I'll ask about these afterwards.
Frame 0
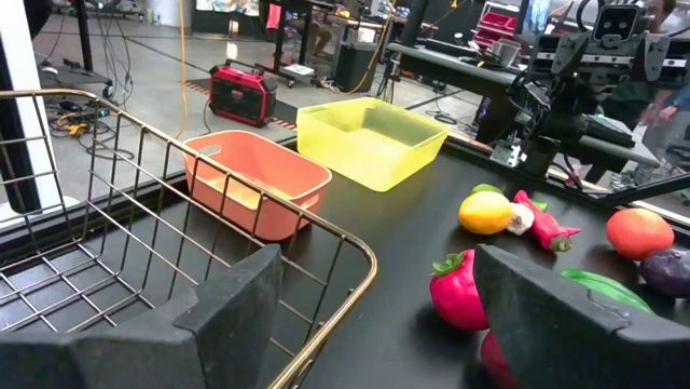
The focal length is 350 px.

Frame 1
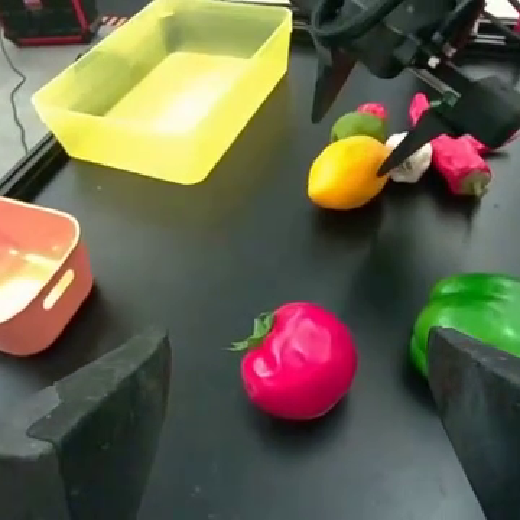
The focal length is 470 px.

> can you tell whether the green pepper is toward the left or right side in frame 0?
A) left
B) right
B
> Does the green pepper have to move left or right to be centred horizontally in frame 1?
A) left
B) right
A
